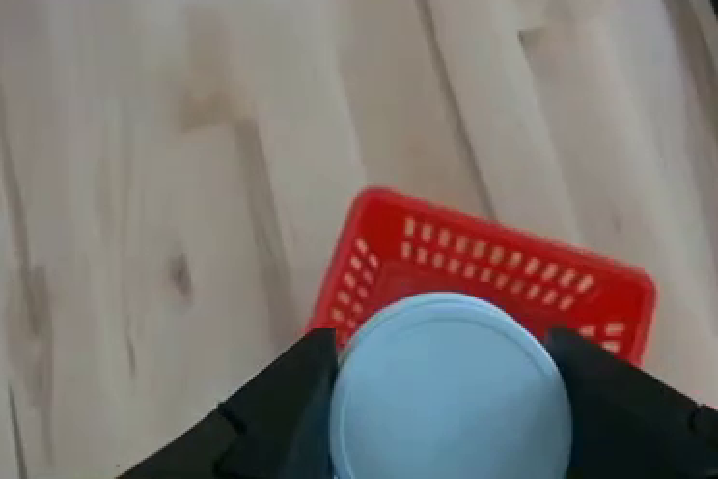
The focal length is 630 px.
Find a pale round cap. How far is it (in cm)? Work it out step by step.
Location: (450, 402)
Edge pixels: (331, 424), (570, 424)
Size in pixels = 570 - 331 = 239 px
Actual size ≈ 3.4 cm
Depth = focal length · actual size / size in pixels = 630 · 3.4 / 239 = 9.0 cm
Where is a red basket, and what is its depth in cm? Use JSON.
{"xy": [417, 248], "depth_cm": 25.9}
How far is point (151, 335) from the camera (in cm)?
27.9
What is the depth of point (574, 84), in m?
0.30
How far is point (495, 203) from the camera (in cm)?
28.8
